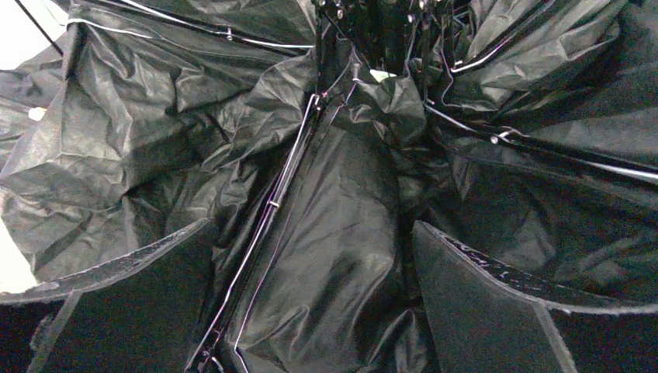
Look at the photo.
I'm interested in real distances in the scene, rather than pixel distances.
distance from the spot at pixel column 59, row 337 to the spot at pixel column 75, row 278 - 2.6 cm
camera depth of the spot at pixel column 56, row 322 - 6.1 cm
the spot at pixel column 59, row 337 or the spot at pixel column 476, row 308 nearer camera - the spot at pixel column 59, row 337
